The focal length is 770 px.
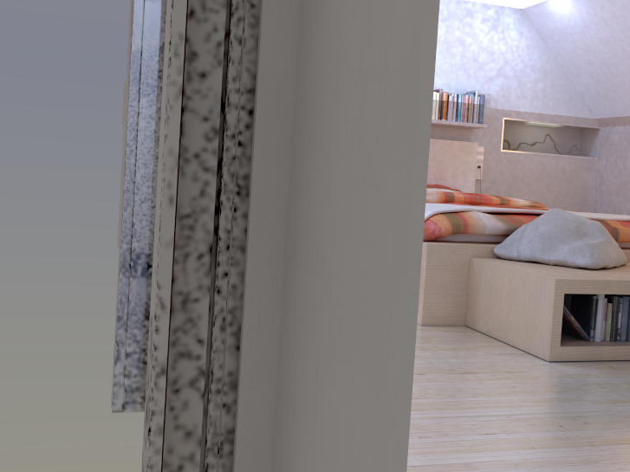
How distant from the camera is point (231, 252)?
1.08m

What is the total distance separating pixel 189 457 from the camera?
109 cm

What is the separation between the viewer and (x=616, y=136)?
679 cm

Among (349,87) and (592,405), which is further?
(592,405)

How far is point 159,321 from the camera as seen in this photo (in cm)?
100

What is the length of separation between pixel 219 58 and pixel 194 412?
0.49 m

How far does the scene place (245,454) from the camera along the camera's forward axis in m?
1.08

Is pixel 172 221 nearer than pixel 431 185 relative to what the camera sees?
Yes

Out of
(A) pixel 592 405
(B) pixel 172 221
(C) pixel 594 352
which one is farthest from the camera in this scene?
(C) pixel 594 352

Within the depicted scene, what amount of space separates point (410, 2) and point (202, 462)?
0.73m

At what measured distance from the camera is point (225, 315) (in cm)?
109

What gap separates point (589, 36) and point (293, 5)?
580 cm

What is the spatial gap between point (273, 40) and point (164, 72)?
0.50 ft

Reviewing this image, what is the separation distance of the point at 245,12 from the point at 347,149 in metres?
0.34

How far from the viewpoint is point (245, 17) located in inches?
41.6

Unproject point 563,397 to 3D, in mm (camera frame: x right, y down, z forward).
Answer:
(750, 489, 2312)

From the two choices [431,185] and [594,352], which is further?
[431,185]

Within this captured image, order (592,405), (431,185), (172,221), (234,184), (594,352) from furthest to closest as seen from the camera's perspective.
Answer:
(431,185)
(594,352)
(592,405)
(234,184)
(172,221)

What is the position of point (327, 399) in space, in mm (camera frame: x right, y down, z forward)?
(14, 183, 864)

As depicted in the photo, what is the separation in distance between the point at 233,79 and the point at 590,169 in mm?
6546

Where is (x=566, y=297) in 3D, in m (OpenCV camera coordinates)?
(1.12, 0.28, 3.41)

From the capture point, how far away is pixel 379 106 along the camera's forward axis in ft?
2.44

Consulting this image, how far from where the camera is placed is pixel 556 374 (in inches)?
102
